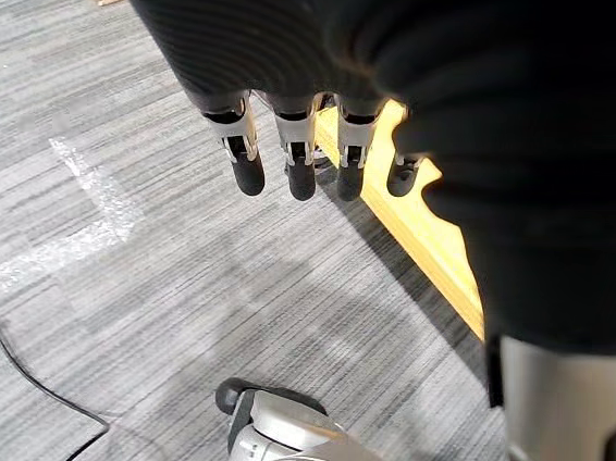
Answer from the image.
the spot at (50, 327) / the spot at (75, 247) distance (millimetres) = 136
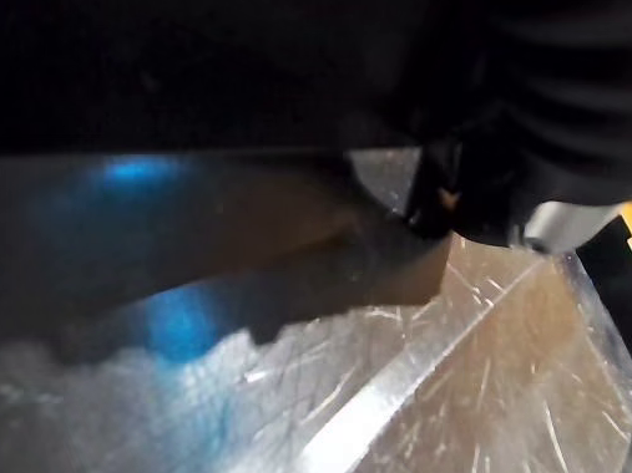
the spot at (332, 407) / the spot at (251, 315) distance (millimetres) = 23
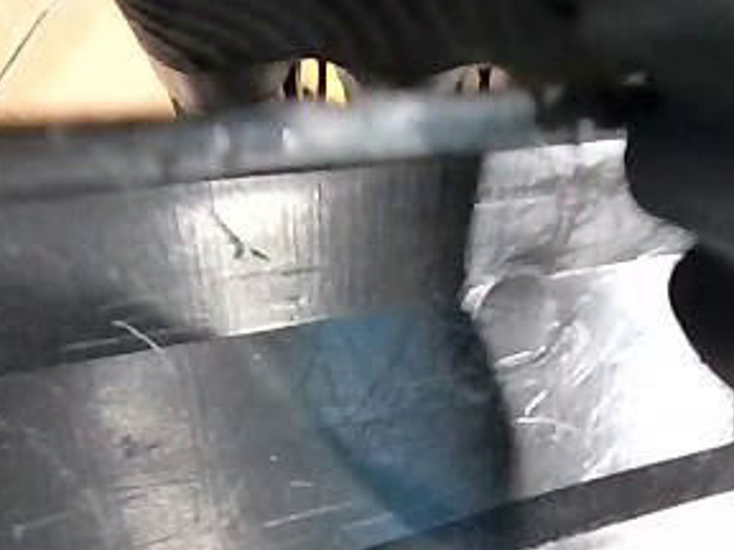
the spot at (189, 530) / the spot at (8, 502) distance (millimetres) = 17
